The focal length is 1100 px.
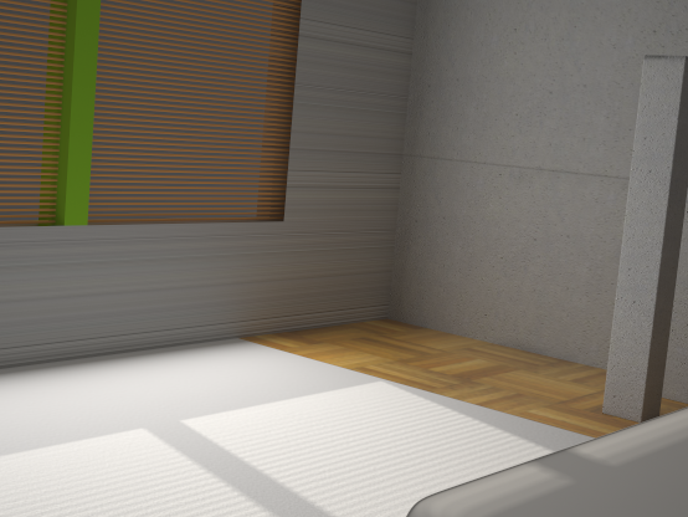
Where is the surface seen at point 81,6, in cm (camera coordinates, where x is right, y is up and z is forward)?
(-123, 118, 511)

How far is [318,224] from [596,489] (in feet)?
14.1

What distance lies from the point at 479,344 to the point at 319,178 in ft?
4.59

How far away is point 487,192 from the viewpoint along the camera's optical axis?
675 cm

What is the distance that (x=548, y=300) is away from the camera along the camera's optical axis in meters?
6.51

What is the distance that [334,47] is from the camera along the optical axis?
256 inches

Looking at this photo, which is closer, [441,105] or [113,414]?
[113,414]

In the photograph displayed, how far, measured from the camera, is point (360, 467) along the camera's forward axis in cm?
410

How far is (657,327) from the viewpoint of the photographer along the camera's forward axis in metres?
5.13

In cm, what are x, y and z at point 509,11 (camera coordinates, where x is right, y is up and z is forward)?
(99, 148, 660)

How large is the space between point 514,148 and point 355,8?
1.28 metres

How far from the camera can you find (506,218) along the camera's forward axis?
668cm

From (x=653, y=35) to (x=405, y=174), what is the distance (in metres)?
1.84

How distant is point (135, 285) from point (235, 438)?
154 centimetres

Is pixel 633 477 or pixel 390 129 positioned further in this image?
pixel 390 129

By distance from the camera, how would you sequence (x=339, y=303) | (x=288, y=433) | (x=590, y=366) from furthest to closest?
(x=339, y=303) → (x=590, y=366) → (x=288, y=433)

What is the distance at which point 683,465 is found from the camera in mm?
2681

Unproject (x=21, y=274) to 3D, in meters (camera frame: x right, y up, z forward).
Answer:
(-1.50, -0.07, 5.08)

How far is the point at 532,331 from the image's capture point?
6594 millimetres

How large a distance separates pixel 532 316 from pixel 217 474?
3.15m

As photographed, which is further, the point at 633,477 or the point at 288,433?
the point at 288,433

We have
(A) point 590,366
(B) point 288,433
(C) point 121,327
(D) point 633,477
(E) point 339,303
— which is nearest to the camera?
(D) point 633,477

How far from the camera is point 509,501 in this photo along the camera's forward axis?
7.55ft
